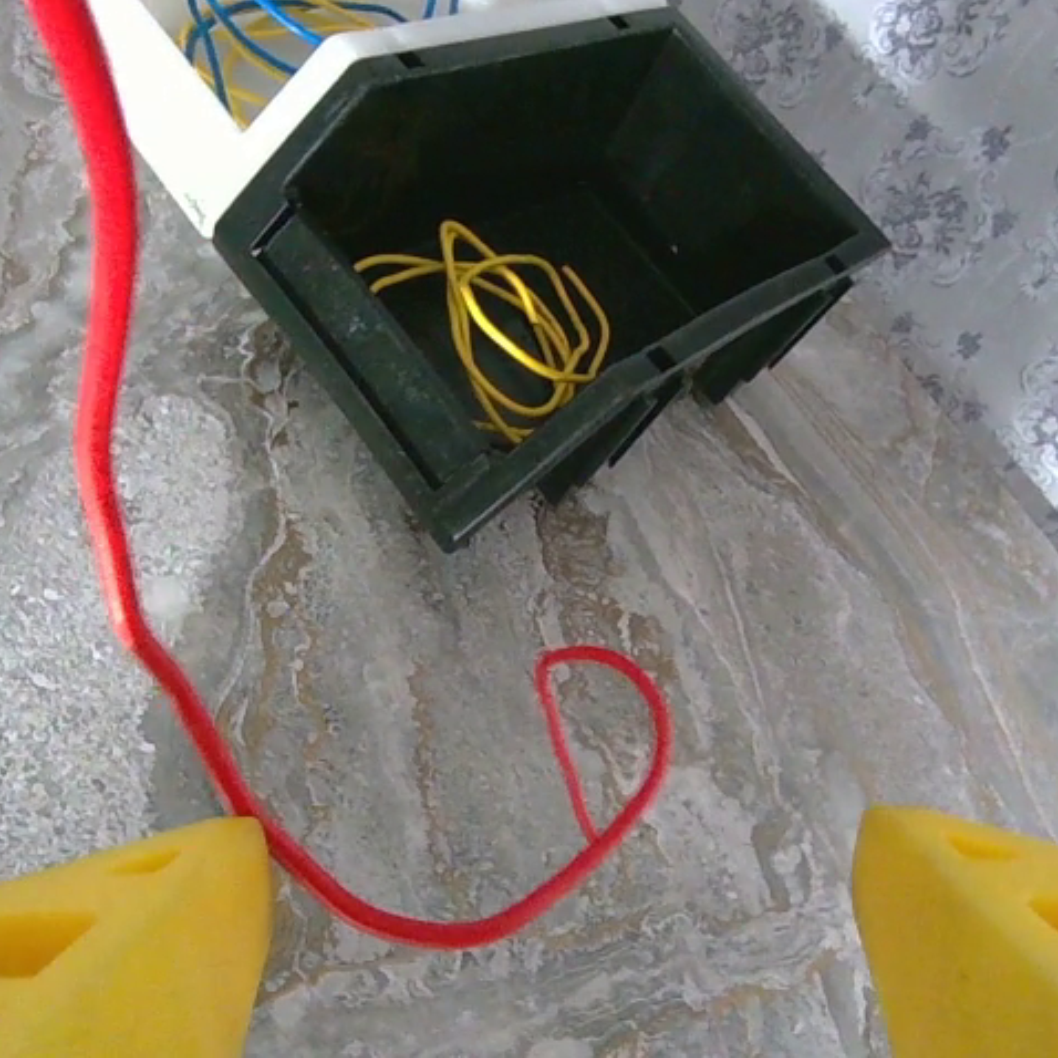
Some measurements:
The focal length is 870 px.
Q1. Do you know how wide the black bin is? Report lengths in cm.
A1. About 12.3cm

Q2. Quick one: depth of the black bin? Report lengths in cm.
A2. About 34.5cm

